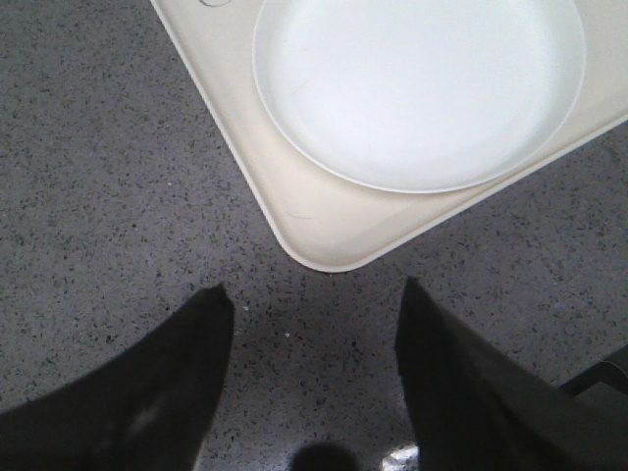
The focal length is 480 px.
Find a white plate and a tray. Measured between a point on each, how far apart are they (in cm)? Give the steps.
White plate: at (406, 95), depth ≈ 28.5 cm
Tray: at (335, 225), depth ≈ 26.4 cm
Difference across the image ≈ 8.7 cm
Depth difference = 28.5 - 26.4 = 2.1 cm
Straight-line distance = √(difference across the image² + depth difference²) = √(8.7² + 2.1²) = 8.9 cm
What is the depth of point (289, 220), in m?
0.27
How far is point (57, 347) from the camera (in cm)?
25.5
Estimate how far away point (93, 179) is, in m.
0.29
